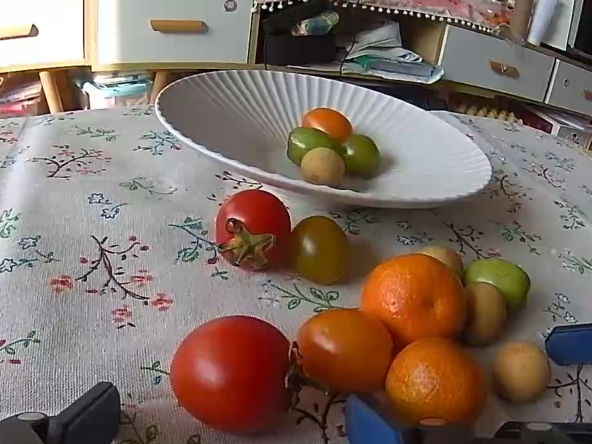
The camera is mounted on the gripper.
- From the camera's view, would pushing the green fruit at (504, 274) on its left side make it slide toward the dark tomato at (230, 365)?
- no
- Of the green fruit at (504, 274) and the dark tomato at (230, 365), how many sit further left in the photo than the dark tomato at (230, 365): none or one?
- none
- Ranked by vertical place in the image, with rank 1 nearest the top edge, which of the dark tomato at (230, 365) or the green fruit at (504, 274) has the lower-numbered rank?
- the green fruit
